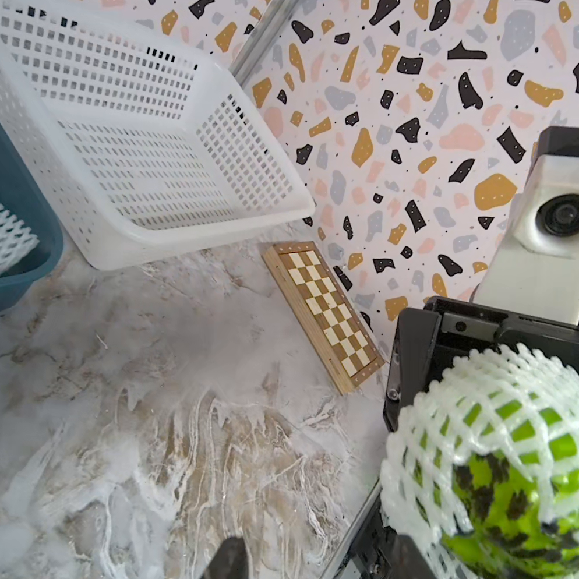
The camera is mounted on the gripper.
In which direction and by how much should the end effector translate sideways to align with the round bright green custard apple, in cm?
About 5.5 cm to the right, I think.
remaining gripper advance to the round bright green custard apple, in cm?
About 0.9 cm.
